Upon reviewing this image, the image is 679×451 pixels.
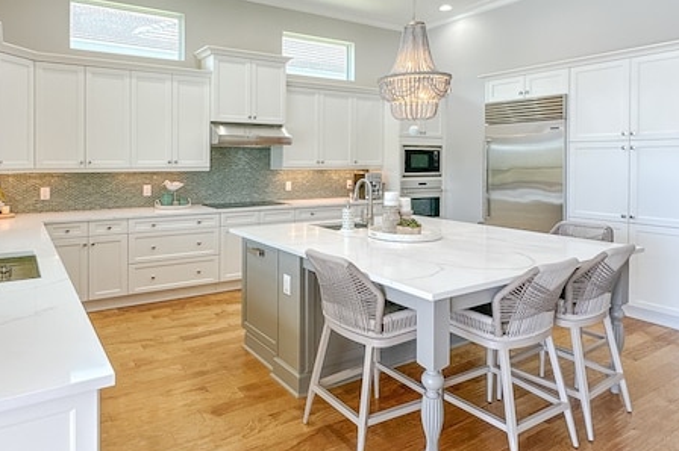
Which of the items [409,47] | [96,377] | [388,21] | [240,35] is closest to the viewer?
[96,377]

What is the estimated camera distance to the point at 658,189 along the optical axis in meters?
4.35

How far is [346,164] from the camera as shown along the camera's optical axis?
20.5 ft

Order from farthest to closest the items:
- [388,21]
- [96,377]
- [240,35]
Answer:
[388,21], [240,35], [96,377]

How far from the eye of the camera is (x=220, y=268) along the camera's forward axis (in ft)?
16.9

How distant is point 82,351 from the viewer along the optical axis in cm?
128

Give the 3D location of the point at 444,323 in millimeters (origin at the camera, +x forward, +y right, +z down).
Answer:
(2150, 432, 404)

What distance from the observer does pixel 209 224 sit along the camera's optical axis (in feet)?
16.6

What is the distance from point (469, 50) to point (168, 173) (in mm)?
3922

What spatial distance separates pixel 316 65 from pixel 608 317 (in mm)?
4534

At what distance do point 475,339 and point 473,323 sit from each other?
8 centimetres

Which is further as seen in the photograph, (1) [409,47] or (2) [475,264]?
(1) [409,47]

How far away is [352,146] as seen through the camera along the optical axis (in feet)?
20.5

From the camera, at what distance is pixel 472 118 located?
6.37 meters

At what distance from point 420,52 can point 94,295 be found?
136 inches

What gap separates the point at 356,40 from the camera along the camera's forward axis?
6.57 m

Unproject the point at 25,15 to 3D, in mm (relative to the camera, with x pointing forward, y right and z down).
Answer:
(4379, -2846, -1899)

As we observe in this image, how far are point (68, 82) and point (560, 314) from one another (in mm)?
4313

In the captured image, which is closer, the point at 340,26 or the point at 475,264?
the point at 475,264

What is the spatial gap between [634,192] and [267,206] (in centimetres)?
342

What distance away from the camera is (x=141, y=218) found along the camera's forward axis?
4.65 meters

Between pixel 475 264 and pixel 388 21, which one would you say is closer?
pixel 475 264

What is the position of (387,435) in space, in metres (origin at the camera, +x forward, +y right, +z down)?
(2.61, 0.23, 1.06)
